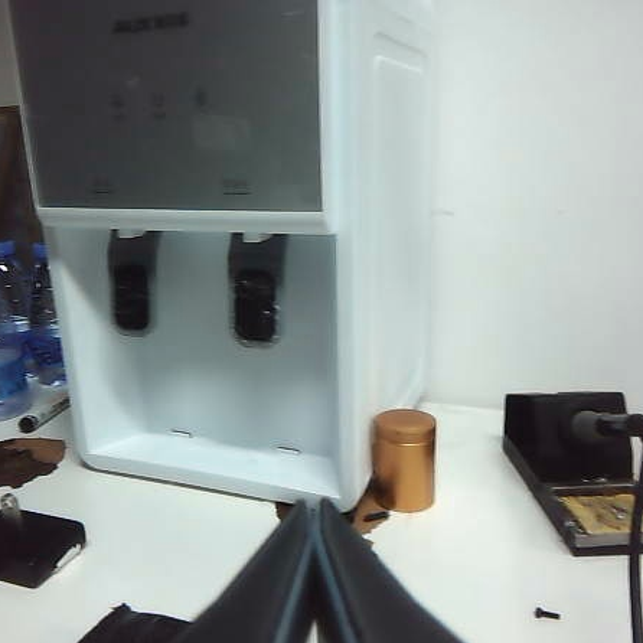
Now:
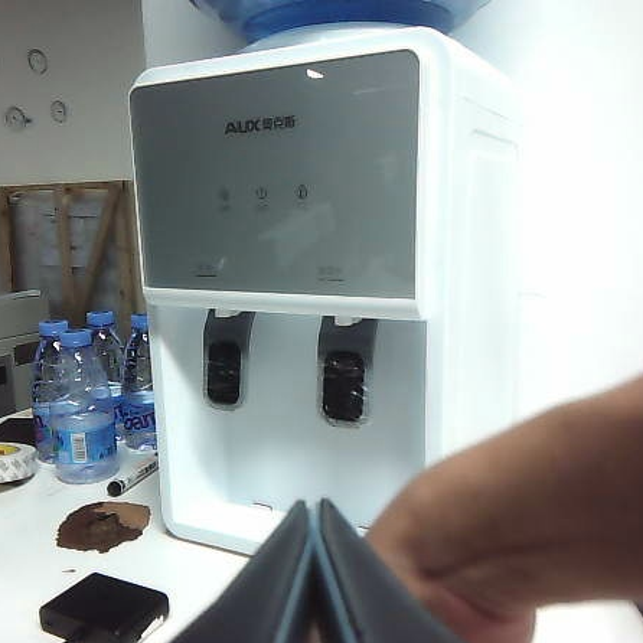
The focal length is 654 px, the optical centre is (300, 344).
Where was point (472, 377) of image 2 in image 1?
[383, 292]
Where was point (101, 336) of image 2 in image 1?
[3, 268]
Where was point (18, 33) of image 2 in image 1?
out of view
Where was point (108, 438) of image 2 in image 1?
[17, 374]
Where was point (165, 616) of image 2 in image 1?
[81, 544]
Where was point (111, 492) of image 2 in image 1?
[23, 428]
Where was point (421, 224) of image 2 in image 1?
[326, 131]
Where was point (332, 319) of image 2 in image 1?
[240, 236]
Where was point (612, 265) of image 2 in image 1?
[519, 179]
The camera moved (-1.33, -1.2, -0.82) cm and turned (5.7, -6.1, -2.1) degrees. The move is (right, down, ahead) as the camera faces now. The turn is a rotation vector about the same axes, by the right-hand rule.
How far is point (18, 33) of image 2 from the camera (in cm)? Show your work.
In image 1: out of view, so can't triangulate
Estimated depth ~ 237.3 cm
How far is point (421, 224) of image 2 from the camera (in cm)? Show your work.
In image 1: (326, 131)
Lens distortion: small
With the camera's turn undone = (326, 131) rotated by (-5.7, 6.1, 2.1) degrees = (401, 201)
Disparity in y = 201 - 224 = -23 px
Pixels from centre = 201 - 344 = -143 px
Depth = (focal length * move down - pixels from centre * move ahead) / disparity = (654 * (-1.2) - (-143) * (-0.82)) / (-23) = (-784.8 - 117.26) / (-23) = -902.06 / (-23) = 39.2 cm
